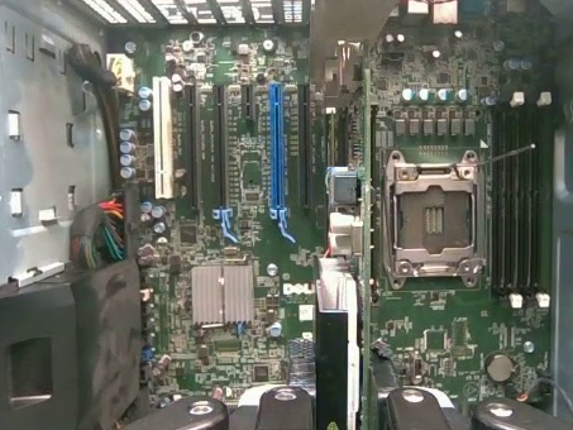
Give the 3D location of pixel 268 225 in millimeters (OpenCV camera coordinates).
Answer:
(-13, 8, 371)

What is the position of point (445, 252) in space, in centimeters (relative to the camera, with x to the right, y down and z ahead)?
(11.9, 2.8, 36.6)

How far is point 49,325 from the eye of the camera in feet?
0.822

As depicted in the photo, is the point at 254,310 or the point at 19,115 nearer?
the point at 19,115

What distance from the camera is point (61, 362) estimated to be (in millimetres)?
256

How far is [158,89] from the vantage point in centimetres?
35.6

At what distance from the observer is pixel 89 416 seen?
0.915 ft

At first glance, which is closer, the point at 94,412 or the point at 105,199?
the point at 94,412

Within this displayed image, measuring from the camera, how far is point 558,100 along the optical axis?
350 mm

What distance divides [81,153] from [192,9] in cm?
12.1

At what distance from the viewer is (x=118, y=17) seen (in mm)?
338

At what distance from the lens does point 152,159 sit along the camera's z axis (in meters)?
0.370

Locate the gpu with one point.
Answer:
(339, 387)

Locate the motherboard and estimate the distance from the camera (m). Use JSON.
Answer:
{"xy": [230, 235], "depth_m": 0.361}

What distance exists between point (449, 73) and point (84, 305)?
288 millimetres

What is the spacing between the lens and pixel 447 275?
1.203 ft

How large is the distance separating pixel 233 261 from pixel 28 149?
0.158 m

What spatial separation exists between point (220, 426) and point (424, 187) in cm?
29.3

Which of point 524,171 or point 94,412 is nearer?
point 94,412
